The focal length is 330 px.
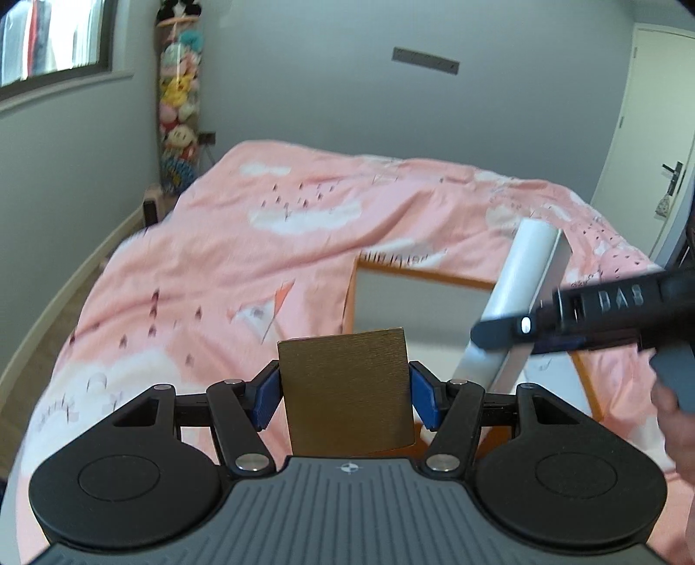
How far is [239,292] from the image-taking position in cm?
42.6

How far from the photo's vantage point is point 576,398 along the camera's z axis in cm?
30.9

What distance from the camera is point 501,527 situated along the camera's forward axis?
1.65 inches

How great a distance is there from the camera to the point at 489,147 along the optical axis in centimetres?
178.5

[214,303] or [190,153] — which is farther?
[190,153]

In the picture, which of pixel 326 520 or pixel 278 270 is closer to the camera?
pixel 326 520

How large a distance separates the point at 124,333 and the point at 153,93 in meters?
1.69

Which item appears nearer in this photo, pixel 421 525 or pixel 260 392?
pixel 421 525

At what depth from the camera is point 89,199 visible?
1057 mm

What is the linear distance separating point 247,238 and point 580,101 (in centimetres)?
242.8

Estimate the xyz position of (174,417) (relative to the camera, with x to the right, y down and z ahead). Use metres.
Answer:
(-0.047, 0.034, 0.075)

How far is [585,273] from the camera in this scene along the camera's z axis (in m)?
0.69

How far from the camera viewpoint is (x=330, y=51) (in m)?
1.41

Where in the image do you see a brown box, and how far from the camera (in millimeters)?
(345, 391), 126 millimeters

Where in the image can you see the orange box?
[586,391]

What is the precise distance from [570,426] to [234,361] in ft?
1.06

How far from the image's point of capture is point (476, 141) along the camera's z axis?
69.25 inches

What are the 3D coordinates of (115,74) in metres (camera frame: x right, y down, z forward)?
(-1.067, -1.007, 0.942)

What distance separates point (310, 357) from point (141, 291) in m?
0.34
